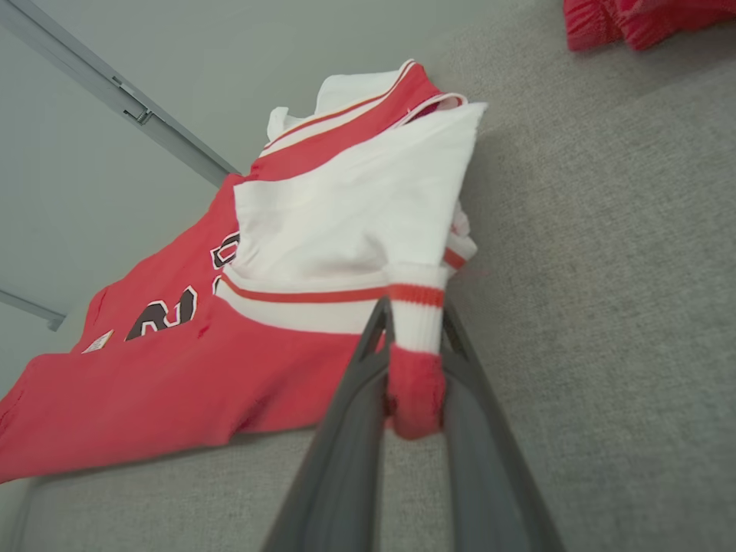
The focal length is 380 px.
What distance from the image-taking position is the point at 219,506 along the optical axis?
0.522 feet

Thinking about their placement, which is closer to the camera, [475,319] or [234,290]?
[475,319]

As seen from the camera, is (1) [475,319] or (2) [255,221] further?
(2) [255,221]

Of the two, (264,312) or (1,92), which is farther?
(1,92)

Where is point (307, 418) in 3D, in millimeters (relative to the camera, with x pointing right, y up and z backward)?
(-22, -54, -145)

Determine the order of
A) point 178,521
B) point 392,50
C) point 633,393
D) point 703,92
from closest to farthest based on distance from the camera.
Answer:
1. point 633,393
2. point 703,92
3. point 178,521
4. point 392,50

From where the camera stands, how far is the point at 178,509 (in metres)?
0.17

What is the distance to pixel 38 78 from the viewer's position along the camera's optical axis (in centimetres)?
61.9

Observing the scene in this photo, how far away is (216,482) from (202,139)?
0.68 m

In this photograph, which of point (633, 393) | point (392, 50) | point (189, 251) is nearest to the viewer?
point (633, 393)

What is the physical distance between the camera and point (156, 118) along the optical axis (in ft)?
2.19

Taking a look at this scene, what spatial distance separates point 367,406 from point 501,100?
0.545 ft

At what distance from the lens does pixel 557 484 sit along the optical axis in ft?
0.30

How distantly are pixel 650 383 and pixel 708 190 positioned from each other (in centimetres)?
6.1

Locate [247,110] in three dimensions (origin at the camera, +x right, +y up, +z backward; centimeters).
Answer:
(-20.0, 27.5, -64.7)

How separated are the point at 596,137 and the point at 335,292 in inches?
4.47

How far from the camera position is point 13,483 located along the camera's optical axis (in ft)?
1.04

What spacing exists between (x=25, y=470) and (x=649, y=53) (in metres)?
0.41

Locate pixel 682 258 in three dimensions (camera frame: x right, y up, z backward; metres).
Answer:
(0.087, 0.005, -0.097)

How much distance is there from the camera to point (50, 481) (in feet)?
0.88

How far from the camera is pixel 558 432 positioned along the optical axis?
0.10 m

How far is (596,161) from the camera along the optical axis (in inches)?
5.04

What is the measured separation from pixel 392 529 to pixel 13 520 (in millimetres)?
338
